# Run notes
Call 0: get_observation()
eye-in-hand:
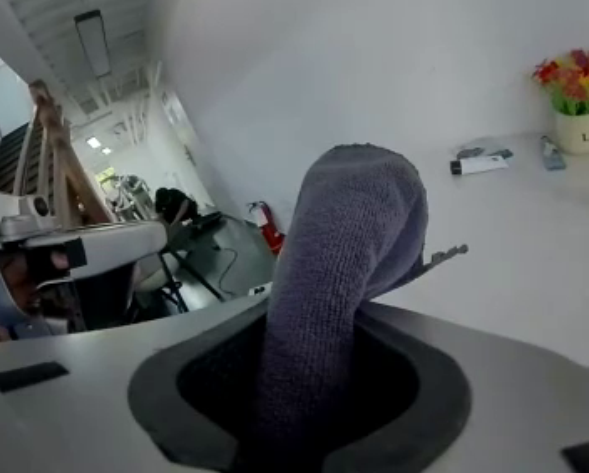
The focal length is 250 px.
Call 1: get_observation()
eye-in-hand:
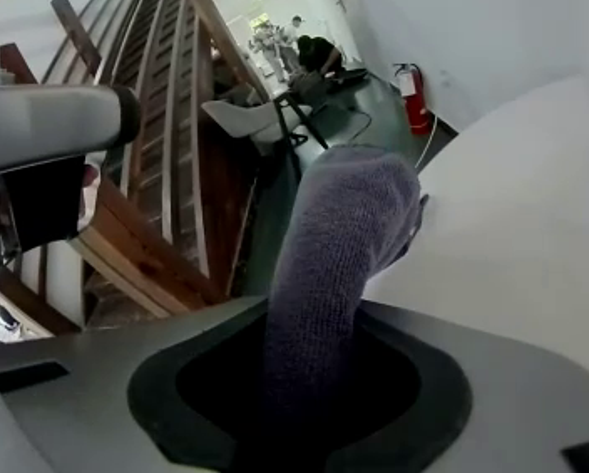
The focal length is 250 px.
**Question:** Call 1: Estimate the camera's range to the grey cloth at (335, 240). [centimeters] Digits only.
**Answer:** 9.3

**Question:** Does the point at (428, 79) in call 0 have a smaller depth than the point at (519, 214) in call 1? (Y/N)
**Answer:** N

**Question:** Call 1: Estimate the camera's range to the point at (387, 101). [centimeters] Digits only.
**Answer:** 202.4

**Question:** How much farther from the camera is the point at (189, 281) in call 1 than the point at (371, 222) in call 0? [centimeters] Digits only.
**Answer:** 74.9

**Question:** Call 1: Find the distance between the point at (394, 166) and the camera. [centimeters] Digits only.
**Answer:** 10.9

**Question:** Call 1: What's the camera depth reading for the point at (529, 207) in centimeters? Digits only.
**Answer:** 13.5

